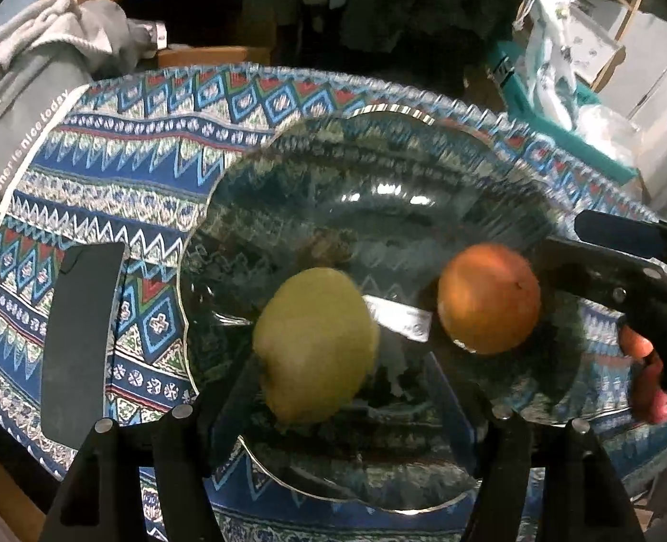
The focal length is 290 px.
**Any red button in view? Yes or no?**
no

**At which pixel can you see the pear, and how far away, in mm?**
<316, 345>, 119 mm

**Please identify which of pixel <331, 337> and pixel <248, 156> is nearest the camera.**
Pixel <331, 337> is the nearer one.

